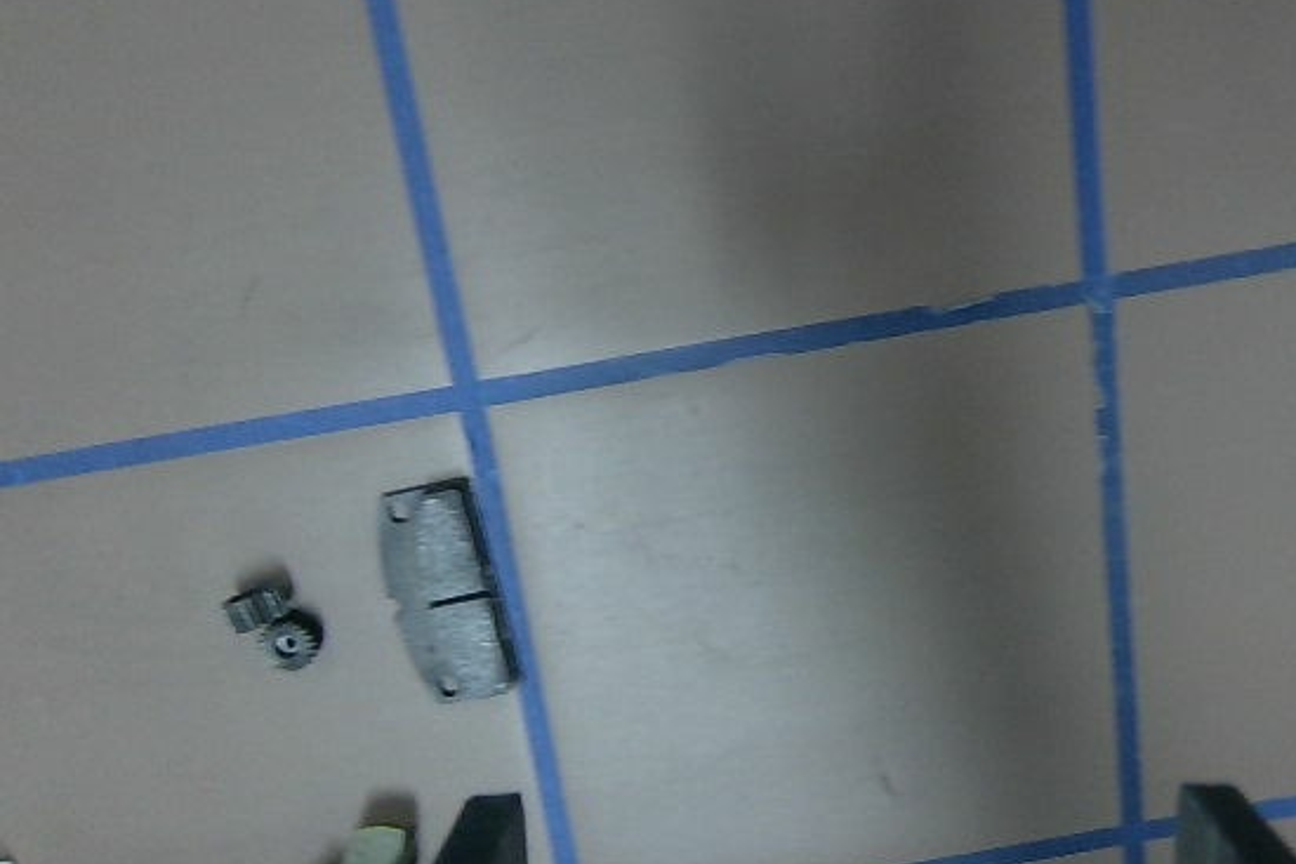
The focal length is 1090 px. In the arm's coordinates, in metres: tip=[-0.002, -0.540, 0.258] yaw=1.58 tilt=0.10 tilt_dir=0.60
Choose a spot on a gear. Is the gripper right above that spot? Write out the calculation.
Gear: pixel (295, 636)
Going straight down, the gripper lands at: (757, 436)
Gap right in the picture ≈ -0.180 m
Gap up in the picture ≈ -0.072 m
Picture right, in the arm's axes = (cos(yaw), sin(yaw)) = (cos(1.58), sin(1.58)) = (-0.009, 1.000)
Picture up, in the arm's axes = (-sin(yaw), cos(yaw)) = (-1.000, -0.009)
Move = gap right × picture right + gap up × picture up = -0.180 × (-0.009, 1.000) + (-0.072) × (-1.000, -0.009) = (0.074, -0.179) m
Goal = tip + move = (-0.002, -0.540) + (0.074, -0.179) = (0.072, -0.719) m
Distance to move = √(0.074² + (-0.179)²) = 0.194 m
Lined up (within 0.02 m)? 0.194 ≥ 0.02, so no
